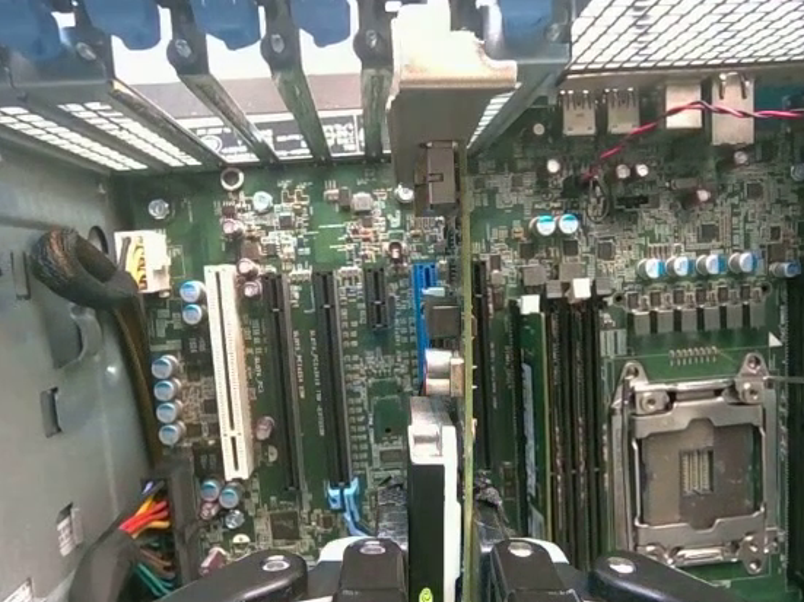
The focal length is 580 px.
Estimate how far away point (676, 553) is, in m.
0.255
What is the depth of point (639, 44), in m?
0.177
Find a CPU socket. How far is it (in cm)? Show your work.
Position in the image: (693, 474)
Edges: (693, 381), (696, 564)
Size in the image = √((696 − 693)² + (564 − 381)²) = 183 px
Actual size ≈ 8.4 cm
Distance from the camera = focal length × actual size / size in the image = 580 × 8.4 / 183 = 26.6 cm
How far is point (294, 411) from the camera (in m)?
0.237
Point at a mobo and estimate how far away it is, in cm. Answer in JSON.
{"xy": [308, 263], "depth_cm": 23.7}
